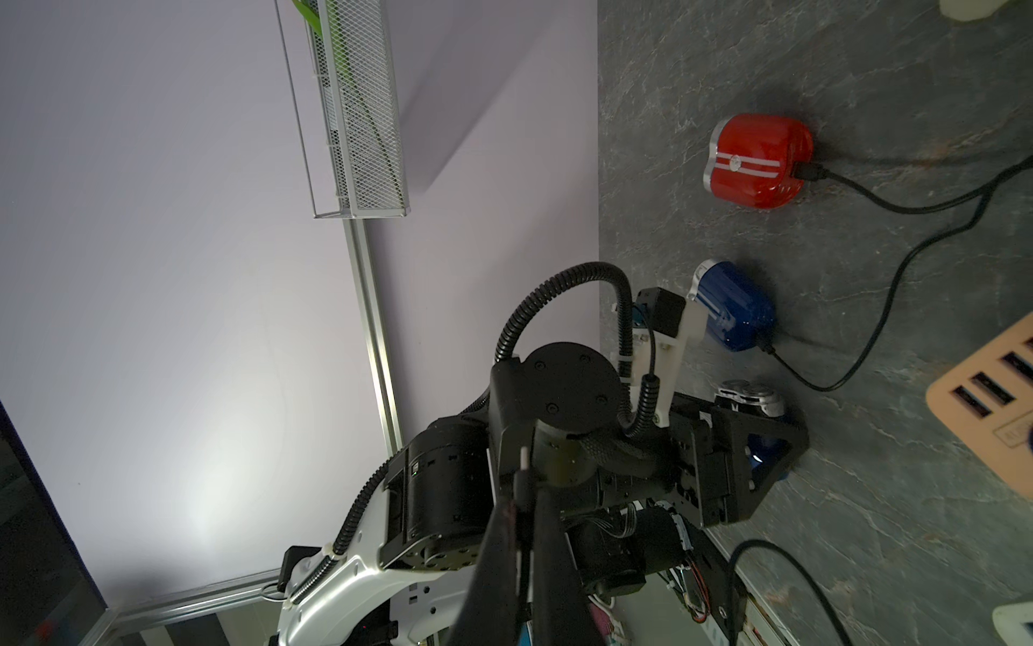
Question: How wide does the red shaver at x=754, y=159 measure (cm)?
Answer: Around 6.1 centimetres

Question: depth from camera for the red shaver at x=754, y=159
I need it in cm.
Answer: Around 24.3 centimetres

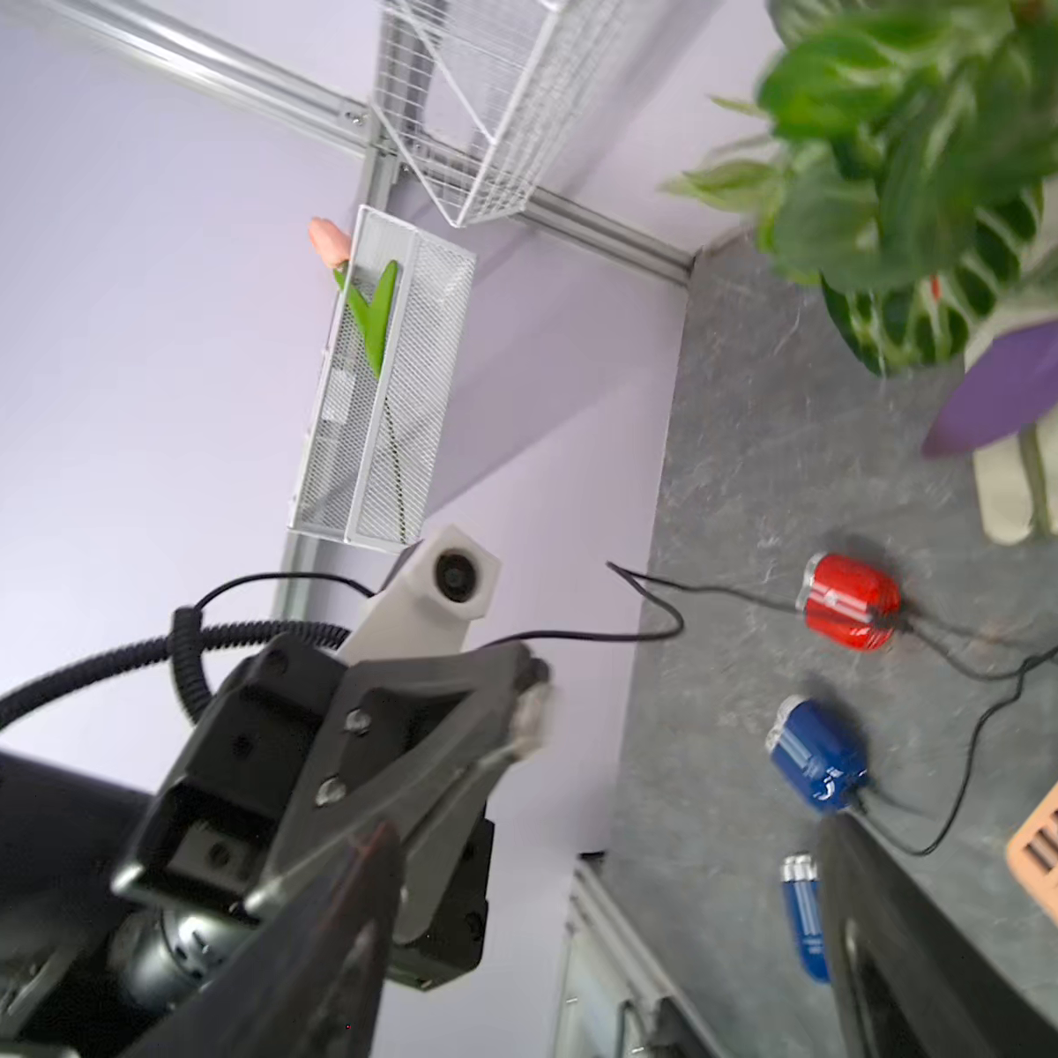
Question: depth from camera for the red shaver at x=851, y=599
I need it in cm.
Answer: Around 40.8 centimetres

